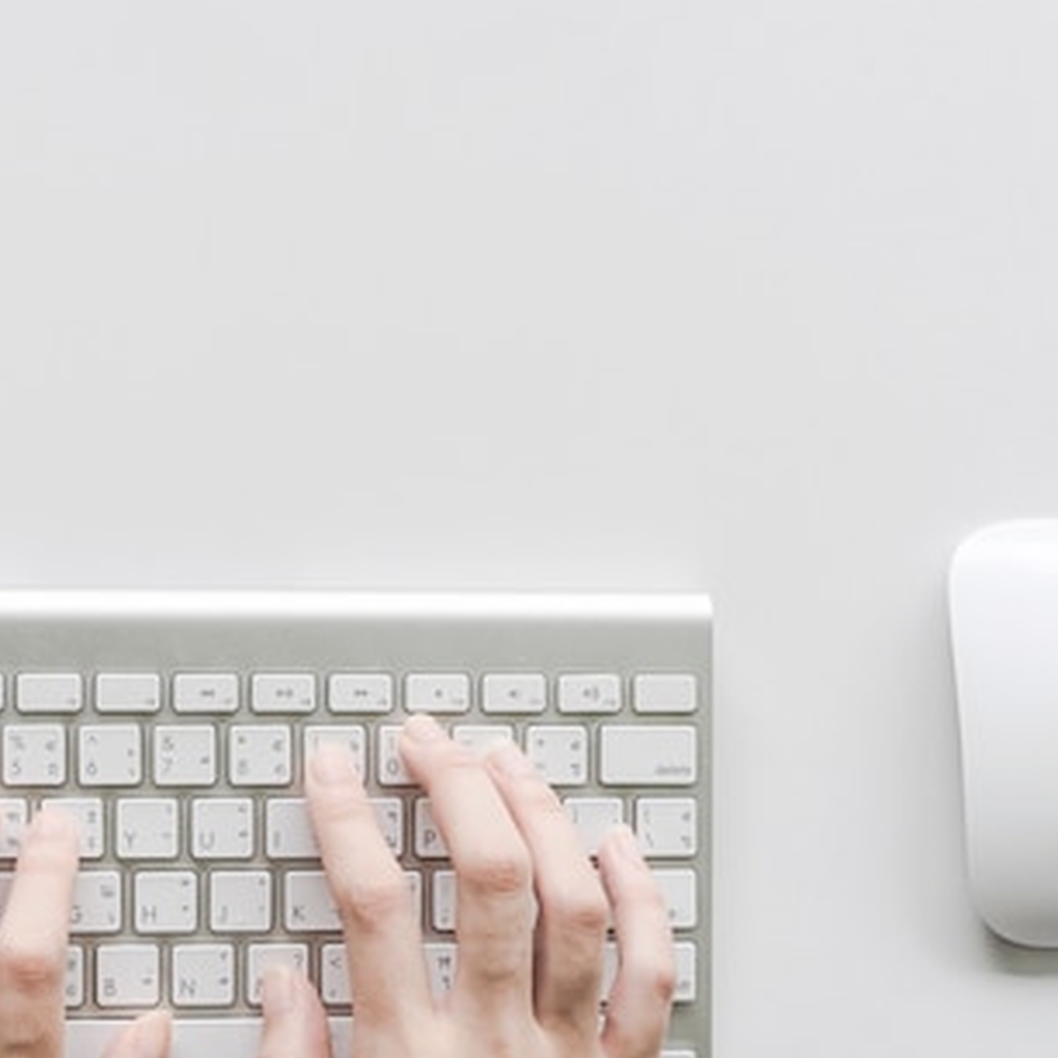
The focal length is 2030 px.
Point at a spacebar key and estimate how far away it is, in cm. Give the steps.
Position in the image: (184, 1052)
Edges: (67, 1049), (257, 1052)
Size in pixels = √((257 - 67)² + (1052 - 1049)²) = 190 px
True size ≈ 4.9 cm
Distance from the camera = focal length × true size / size in pixels = 2030 × 4.9 / 190 = 52.4 cm
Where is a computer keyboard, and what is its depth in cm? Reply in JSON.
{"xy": [136, 786], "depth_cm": 52.6}
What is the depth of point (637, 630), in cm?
52.8
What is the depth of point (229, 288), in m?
0.536
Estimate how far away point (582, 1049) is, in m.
0.511
